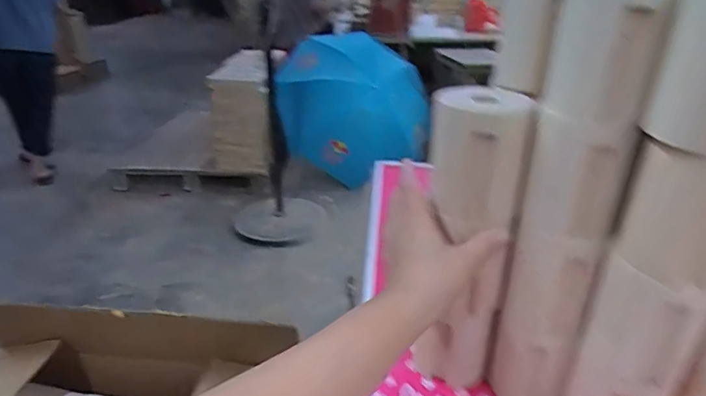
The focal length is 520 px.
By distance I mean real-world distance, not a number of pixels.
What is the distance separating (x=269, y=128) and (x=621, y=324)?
2.187 meters

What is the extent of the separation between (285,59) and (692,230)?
8.242ft

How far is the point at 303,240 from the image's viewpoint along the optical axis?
2.241m

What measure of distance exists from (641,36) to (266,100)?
2401 mm

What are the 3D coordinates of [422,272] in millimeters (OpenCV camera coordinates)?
(49, 52, 363)

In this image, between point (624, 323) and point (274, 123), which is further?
point (274, 123)

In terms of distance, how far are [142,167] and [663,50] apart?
8.466 ft

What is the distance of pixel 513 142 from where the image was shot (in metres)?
0.431

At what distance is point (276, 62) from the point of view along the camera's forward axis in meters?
2.678

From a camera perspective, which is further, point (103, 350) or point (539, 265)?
point (103, 350)

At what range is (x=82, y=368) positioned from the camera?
0.750 m

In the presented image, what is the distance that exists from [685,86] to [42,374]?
83.7 centimetres

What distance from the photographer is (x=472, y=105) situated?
42.4cm

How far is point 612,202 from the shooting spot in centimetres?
41.2

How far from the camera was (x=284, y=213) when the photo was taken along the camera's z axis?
240.4 centimetres

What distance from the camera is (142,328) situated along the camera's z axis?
2.219ft

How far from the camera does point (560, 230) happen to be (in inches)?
16.98

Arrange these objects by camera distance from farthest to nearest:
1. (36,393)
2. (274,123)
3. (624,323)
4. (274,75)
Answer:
(274,75), (274,123), (36,393), (624,323)

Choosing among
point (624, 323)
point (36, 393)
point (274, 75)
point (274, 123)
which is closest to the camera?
point (624, 323)

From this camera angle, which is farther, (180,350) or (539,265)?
(180,350)

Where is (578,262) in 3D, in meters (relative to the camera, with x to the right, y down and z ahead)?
(0.188, 0.054, 0.434)

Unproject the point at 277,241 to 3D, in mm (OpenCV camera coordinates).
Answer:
(-308, 179, 2119)

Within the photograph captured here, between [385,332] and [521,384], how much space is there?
0.785 feet
